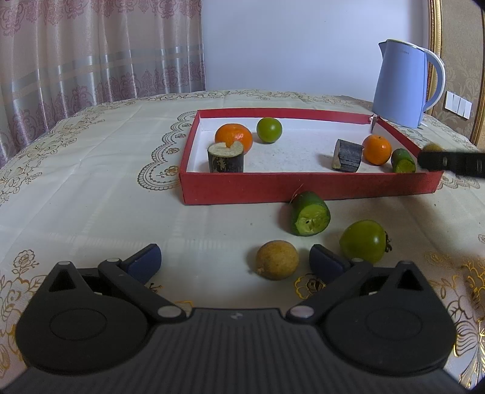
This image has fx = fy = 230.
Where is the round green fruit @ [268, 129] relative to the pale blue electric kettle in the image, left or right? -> left
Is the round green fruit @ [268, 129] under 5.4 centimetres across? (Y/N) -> Y.
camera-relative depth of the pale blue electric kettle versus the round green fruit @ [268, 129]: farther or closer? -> farther
